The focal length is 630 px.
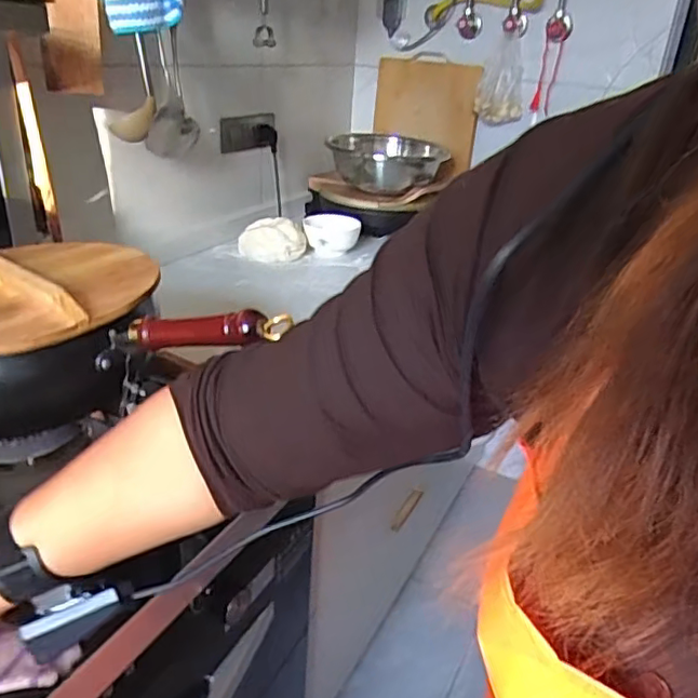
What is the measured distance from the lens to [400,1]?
1647 millimetres

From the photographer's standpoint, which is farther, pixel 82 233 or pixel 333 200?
pixel 333 200

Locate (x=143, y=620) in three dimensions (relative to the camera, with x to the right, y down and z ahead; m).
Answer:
(-0.173, 0.228, 0.531)

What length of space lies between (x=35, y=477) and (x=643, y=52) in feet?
5.054

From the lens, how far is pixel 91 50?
39.39 inches

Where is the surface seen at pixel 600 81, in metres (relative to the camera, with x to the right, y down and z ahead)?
(0.602, -0.640, 1.516)

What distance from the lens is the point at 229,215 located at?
1.448 metres

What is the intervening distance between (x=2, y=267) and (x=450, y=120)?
1.311 m

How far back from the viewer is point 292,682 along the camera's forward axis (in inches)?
52.57

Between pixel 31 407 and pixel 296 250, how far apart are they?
86.0 centimetres

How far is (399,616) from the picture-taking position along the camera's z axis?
1517mm

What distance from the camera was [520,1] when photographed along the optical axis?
1.487m

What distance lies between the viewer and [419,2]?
169.2 cm

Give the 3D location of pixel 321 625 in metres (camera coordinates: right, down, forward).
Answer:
(-0.062, 0.624, 1.429)

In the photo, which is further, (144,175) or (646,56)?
(646,56)

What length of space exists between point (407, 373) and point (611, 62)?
149.3 centimetres

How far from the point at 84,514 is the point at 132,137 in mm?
859

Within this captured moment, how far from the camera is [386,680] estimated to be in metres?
1.409

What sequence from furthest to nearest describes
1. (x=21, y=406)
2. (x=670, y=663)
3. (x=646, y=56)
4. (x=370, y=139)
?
(x=370, y=139)
(x=646, y=56)
(x=21, y=406)
(x=670, y=663)

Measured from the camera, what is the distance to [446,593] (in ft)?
5.210

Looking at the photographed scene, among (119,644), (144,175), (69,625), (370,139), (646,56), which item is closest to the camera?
(69,625)

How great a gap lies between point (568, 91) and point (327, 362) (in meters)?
1.461

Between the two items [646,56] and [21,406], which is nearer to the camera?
[21,406]
